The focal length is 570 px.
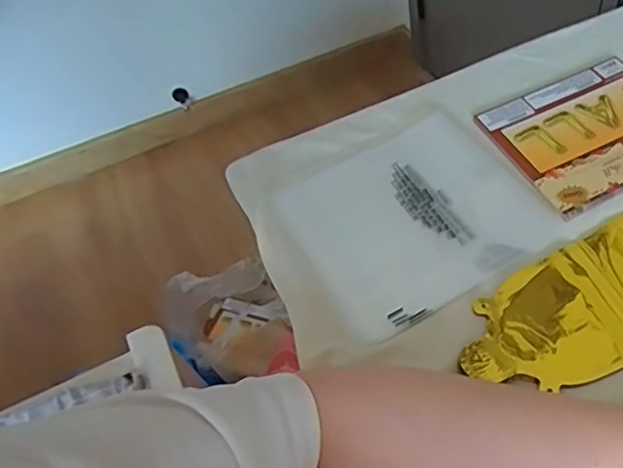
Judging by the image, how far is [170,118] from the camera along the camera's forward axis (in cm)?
176.2

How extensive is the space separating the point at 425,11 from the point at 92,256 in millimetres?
1159

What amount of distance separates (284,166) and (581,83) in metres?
0.332

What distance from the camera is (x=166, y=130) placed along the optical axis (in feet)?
5.917

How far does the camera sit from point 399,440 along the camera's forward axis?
13.05 inches

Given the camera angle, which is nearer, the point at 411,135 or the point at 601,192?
the point at 601,192

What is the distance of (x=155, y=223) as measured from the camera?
5.537 ft

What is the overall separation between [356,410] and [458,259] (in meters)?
0.187

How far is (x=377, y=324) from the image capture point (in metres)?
0.469

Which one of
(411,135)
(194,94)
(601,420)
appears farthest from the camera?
(194,94)

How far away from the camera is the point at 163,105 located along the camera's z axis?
1.998 m

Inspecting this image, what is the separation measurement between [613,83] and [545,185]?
17.2 cm

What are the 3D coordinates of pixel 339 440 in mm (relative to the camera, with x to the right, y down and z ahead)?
(19, 129, 354)

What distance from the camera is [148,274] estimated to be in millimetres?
1671

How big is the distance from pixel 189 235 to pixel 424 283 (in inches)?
50.62

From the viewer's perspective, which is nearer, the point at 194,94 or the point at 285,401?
the point at 285,401

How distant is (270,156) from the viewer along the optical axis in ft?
2.032

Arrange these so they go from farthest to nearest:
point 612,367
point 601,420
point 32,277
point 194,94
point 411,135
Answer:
point 194,94 > point 32,277 > point 411,135 > point 612,367 > point 601,420

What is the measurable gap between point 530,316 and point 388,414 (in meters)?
0.163

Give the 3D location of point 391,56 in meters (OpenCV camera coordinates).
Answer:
(0.242, -0.514, 1.684)

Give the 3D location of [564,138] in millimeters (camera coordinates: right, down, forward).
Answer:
(255, -98, 545)

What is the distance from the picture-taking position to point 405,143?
1.936 ft

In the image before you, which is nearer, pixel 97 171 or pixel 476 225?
pixel 476 225
